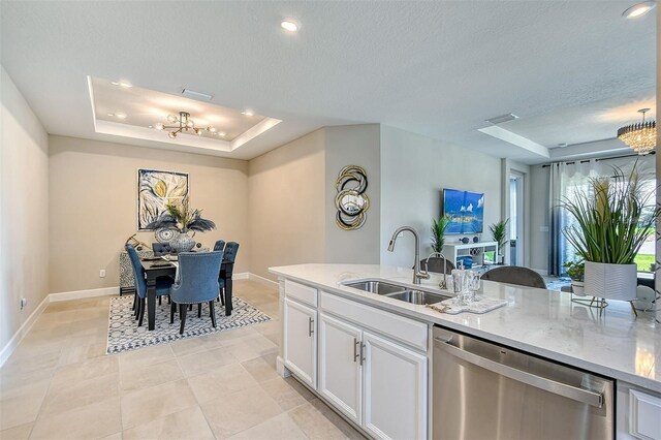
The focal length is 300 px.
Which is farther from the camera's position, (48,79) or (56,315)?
(56,315)

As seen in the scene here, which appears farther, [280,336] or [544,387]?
[280,336]

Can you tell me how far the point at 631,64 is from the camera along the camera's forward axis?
2.72 meters

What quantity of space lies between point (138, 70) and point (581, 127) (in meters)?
6.28

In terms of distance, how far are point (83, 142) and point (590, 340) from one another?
6.77 metres

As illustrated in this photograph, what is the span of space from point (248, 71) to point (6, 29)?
1.69m

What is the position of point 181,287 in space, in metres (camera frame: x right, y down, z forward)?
(-1.71, 0.78, 3.49)

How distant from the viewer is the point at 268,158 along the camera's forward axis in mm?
6074

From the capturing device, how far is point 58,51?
246 cm

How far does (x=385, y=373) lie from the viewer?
164cm

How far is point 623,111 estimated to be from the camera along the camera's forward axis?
13.8 ft

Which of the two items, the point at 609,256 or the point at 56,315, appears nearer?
the point at 609,256

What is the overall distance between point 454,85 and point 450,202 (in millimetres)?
2519

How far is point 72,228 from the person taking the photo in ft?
16.8

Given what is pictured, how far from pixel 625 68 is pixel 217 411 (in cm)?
448

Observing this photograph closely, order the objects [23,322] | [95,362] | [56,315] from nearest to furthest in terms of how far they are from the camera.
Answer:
[95,362] → [23,322] → [56,315]

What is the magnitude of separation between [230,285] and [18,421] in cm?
237

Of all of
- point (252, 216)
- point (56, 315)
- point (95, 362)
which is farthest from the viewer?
point (252, 216)

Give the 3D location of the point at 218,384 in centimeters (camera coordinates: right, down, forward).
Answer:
(-90, 132, 245)

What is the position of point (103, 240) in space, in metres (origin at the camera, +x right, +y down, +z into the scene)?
(-4.00, 0.36, 5.37)

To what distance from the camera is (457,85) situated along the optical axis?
308cm

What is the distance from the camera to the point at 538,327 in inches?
49.7

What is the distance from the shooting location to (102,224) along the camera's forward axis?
17.6 feet
